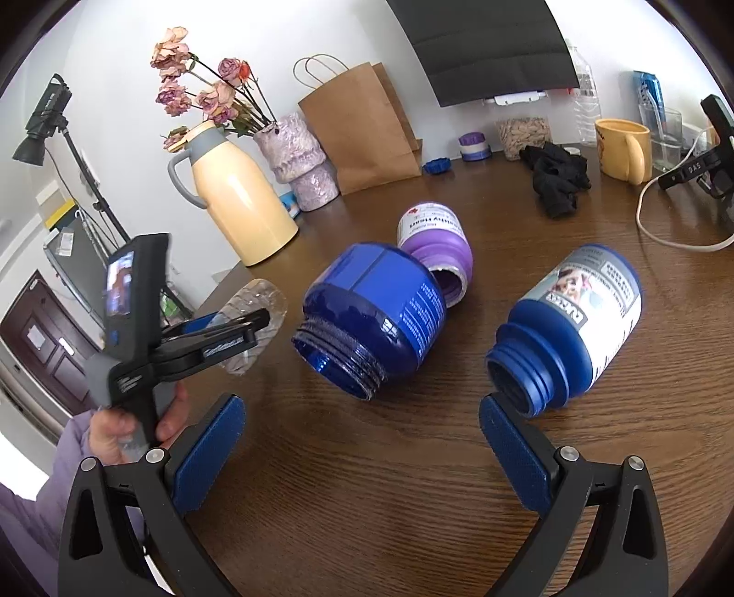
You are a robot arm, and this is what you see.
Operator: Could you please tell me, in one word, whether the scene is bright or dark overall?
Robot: Bright.
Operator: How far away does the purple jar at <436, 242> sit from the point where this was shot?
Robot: roughly 19.8 cm
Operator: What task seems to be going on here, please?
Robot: Grippers appear to be being used to pick up or move empty jars and bottles on a wooden table.
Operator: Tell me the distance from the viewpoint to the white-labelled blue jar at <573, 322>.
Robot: roughly 10.0 cm
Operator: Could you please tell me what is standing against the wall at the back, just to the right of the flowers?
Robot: It is a brown paper bag with handles.
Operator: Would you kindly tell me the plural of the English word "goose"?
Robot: It's "geese".
